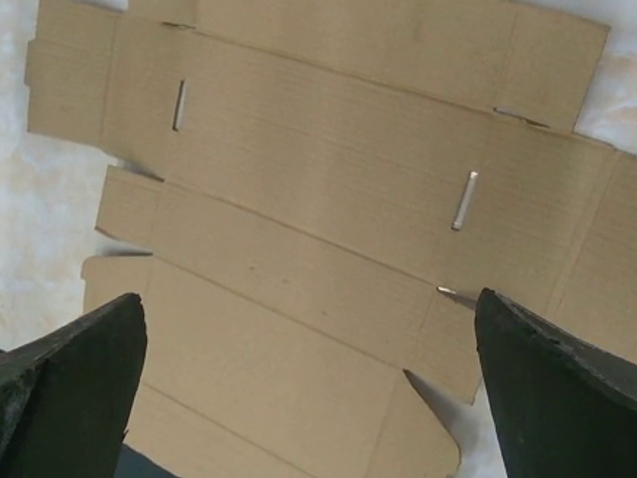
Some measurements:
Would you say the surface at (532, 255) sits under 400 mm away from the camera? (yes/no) yes
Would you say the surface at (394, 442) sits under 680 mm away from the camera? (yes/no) yes
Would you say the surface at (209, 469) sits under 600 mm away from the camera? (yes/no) yes
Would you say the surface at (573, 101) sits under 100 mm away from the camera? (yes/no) no
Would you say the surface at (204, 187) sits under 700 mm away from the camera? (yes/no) yes
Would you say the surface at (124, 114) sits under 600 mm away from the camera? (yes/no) yes
